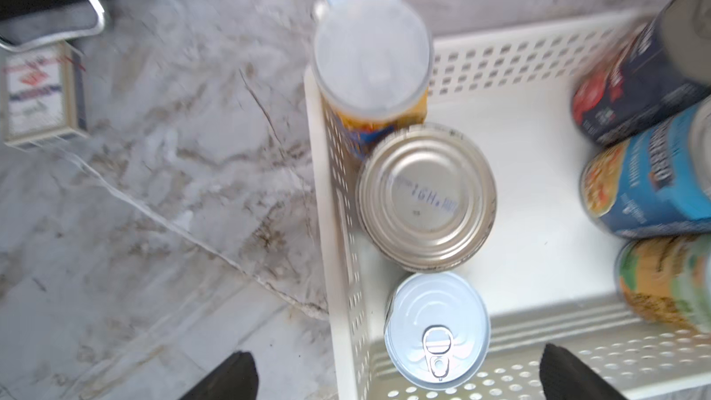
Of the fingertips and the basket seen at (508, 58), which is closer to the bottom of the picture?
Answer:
the fingertips
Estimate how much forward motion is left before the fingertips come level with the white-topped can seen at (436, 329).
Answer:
0.084m
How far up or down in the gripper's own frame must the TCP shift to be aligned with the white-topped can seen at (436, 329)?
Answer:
down: 0.084m
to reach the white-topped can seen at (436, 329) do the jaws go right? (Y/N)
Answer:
Y
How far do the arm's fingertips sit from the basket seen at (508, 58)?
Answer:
0.245m
